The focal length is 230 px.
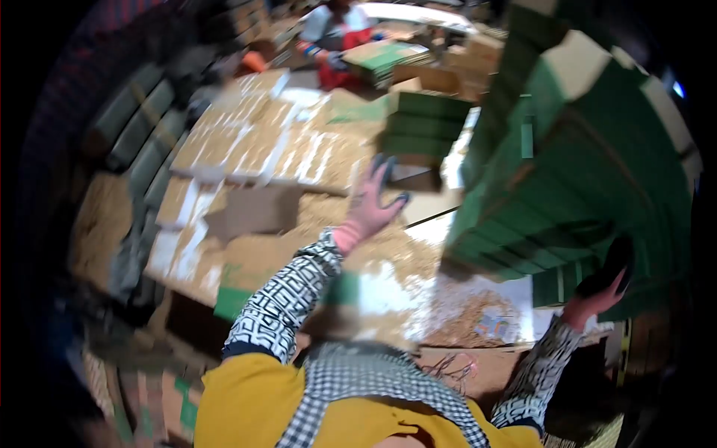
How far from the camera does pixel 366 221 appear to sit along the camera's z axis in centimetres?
37.4

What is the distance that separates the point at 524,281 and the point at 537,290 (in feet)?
0.272

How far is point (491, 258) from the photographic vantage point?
1.806ft

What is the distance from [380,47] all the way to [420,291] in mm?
1173

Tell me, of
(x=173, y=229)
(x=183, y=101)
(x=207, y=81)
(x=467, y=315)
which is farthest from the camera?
(x=207, y=81)

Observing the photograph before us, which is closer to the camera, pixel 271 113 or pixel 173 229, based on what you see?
pixel 173 229

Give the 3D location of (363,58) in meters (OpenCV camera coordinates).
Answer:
(0.010, -0.805, 0.845)

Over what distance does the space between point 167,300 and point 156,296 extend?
0.336 ft

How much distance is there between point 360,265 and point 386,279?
0.094m

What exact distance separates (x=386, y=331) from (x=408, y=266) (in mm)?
217

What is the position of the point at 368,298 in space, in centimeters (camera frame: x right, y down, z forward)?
(2.3, 20.7, 67.7)

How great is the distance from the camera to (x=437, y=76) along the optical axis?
26.11 inches

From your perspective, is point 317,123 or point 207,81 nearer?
point 317,123

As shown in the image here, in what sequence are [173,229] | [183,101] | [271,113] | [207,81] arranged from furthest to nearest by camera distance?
[207,81] > [183,101] > [271,113] > [173,229]

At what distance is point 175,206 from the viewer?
2.458 feet

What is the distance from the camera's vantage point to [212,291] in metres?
0.661

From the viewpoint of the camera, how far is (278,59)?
7.803 feet

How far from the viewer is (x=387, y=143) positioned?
764 mm

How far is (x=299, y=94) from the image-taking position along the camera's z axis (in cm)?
106.1

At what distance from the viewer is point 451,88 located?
27.52 inches

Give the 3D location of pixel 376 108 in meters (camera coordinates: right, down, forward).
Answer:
(0.068, -0.539, 0.905)

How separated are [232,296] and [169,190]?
62.6 cm
